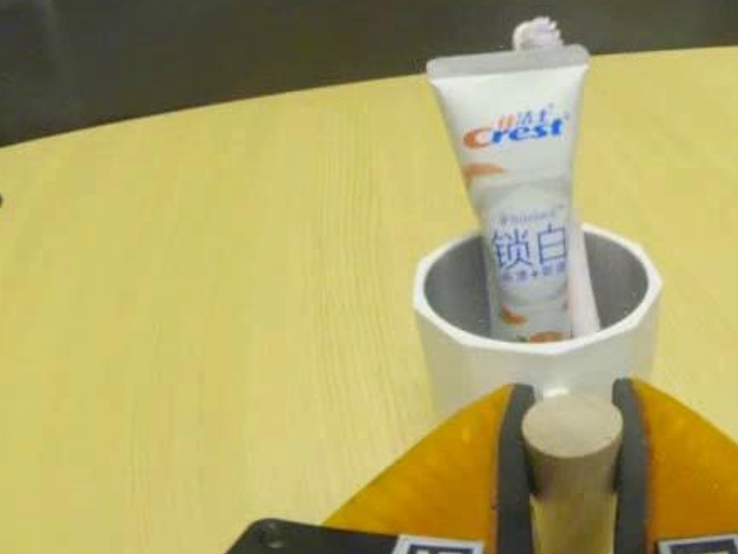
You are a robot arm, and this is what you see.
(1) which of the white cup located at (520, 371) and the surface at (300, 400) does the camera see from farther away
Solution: The surface at (300, 400)
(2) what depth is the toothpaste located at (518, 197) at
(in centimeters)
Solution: 14.3 cm
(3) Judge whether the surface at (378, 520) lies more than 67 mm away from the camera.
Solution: Yes
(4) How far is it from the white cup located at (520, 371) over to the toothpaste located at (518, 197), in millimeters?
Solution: 57 mm
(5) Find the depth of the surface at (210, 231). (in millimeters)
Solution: 456 mm
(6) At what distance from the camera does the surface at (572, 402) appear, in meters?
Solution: 0.123 m
